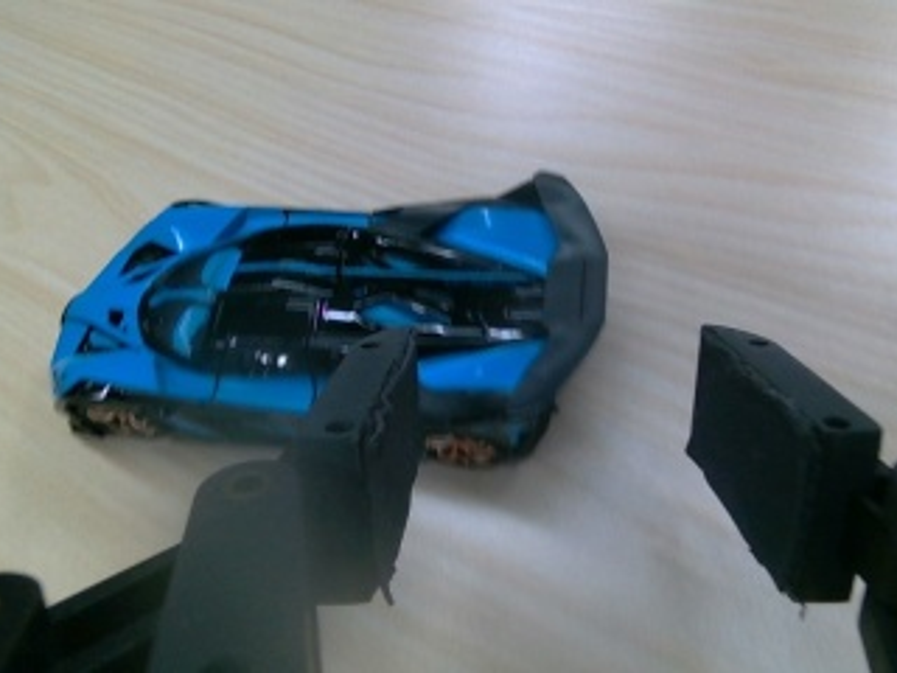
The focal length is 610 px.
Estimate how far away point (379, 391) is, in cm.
8.1
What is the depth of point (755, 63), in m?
0.215
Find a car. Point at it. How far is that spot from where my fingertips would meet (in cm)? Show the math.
Where the fingertips would meet: pixel (551, 371), depth ≈ 11.2 cm
Car: pixel (214, 326), depth ≈ 15.5 cm
Forward = object depth - fingertip depth = 15.5 - 11.2 = 4.3 cm
Right of the fingertips ≈ -8.3 cm
Down from the fingertips ≈ -0.9 cm
Total distance = √(forward² + right² + down²) = √(4.3² + (-8.3)² + (-0.9)²) = 9.4 cm
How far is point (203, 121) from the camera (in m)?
0.237
